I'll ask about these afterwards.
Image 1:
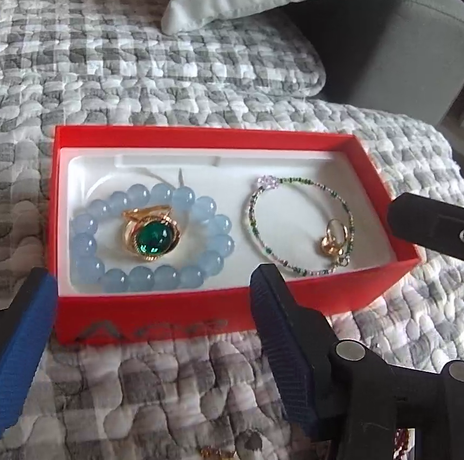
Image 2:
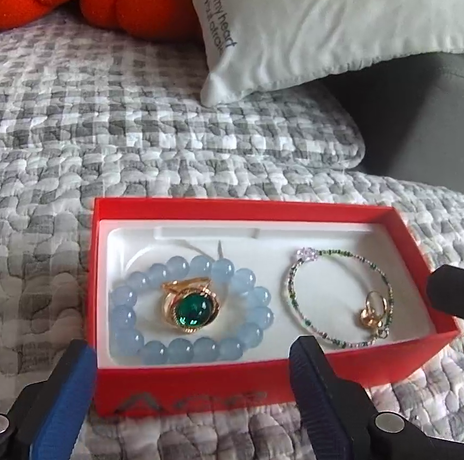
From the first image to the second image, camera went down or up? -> Up.
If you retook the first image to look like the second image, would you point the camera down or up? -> Up.
